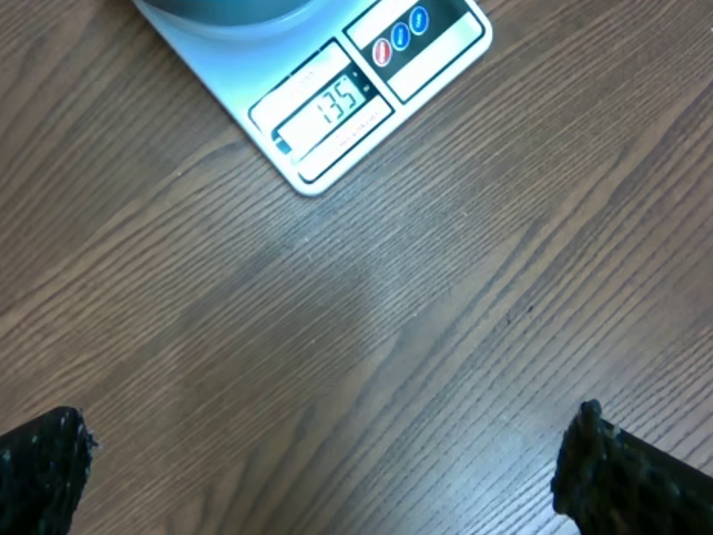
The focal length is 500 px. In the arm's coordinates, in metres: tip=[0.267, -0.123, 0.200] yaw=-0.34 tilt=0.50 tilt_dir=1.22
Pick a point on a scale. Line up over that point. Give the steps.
Scale: at (321, 75)
Spot straight below the gripper: (328, 332)
Error right in the picture ≈ -0.005 m
Error up in the picture ≈ 0.150 m
Picture right, in the arm's axes = (cos(yaw), sin(yaw)) = (cos(-0.34), sin(-0.34)) = (0.943, -0.333)
Picture up, in the arm's axes = (-sin(yaw), cos(yaw)) = (0.333, 0.943)
Move = error right × picture right + error up × picture up = -0.005 × (0.943, -0.333) + 0.150 × (0.333, 0.943) = (0.045, 0.143) m
Goal = tip + move = (0.267, -0.123) + (0.045, 0.143) = (0.312, 0.020) m
Distance to move = √(0.045² + 0.143²) = 0.150 m
Already lined up (within 0.02 m)? 0.150 ≥ 0.02, so no
